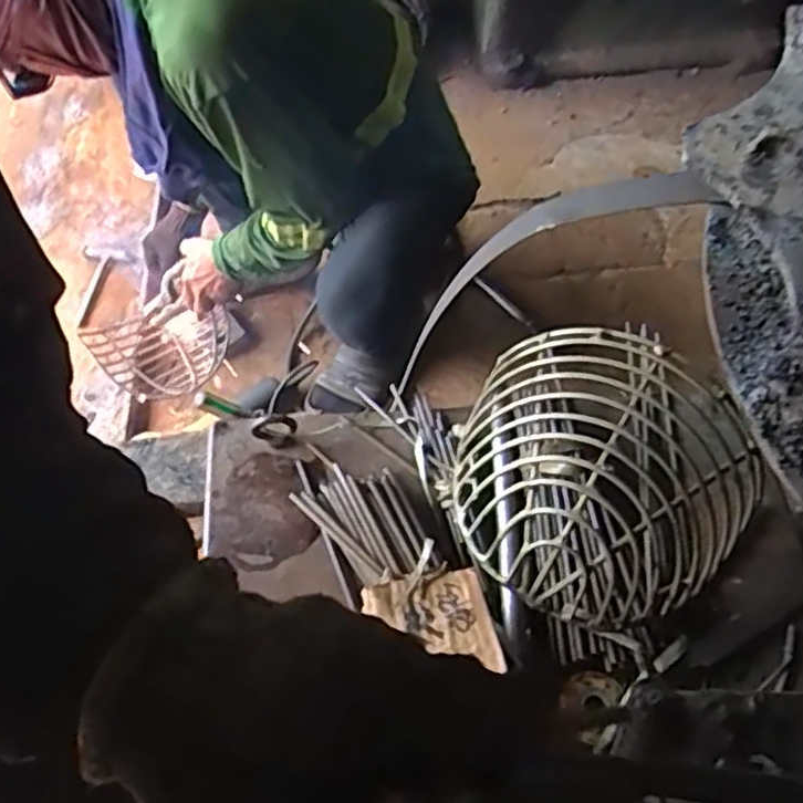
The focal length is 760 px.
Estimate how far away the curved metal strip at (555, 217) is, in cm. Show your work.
Edge pixels: (396, 385), (720, 195)
Physical size ≈ 27.8 cm
Apparent size = sqrt((720 - 396)^2 + (385 - 195)^2) = 376 px
Depth = focal length * physical size / apparent size = 760 * 27.8 / 376 = 56.2 cm
